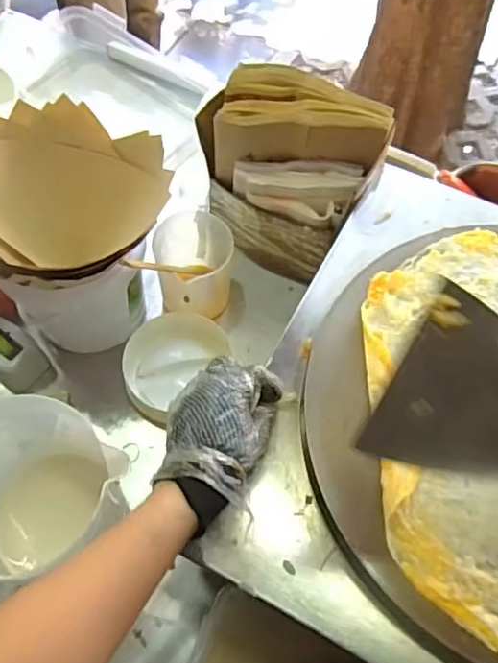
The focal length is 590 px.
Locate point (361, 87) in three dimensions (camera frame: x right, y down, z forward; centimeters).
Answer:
(41.0, -89.3, 215.1)

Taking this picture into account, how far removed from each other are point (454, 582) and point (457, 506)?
2.19 inches

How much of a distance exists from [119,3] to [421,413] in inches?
50.94

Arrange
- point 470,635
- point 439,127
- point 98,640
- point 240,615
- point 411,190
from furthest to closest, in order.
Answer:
point 439,127 → point 411,190 → point 240,615 → point 470,635 → point 98,640

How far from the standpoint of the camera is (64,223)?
0.660 metres

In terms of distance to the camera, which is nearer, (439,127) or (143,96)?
(143,96)

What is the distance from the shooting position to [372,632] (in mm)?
434

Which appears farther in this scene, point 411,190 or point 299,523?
point 411,190

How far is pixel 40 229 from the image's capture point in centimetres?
64.7

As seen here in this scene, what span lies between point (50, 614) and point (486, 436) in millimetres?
256

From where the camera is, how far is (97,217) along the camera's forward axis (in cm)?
67.2

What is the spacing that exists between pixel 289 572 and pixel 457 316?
0.866 feet

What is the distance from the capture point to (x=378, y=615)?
1.447ft

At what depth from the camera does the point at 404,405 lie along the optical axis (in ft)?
0.971

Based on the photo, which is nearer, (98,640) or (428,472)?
(98,640)

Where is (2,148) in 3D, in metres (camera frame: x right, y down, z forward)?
(-0.255, -0.189, 0.600)

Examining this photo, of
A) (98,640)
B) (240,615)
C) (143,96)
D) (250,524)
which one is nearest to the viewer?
(98,640)

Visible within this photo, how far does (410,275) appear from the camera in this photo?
0.539 meters

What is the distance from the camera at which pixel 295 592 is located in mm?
446

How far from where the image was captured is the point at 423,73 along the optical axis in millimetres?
1985

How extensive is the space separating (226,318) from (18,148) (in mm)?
373

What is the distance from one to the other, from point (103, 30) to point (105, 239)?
44.7 centimetres

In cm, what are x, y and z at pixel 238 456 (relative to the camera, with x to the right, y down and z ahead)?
(-0.8, 8.9, 41.9)
